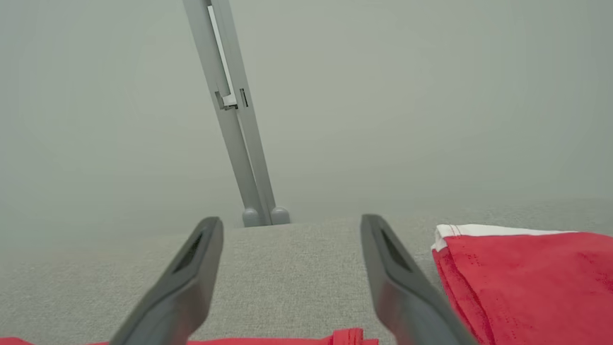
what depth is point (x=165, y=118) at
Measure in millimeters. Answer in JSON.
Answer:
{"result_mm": 713}
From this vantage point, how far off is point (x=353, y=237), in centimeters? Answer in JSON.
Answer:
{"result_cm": 41.0}
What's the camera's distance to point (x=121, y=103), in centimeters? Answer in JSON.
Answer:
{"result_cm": 70.6}
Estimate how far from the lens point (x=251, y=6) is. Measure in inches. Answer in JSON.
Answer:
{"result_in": 24.0}
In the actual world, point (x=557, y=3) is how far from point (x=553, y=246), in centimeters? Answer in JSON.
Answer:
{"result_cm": 47.1}
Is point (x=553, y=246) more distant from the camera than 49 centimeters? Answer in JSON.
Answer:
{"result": false}
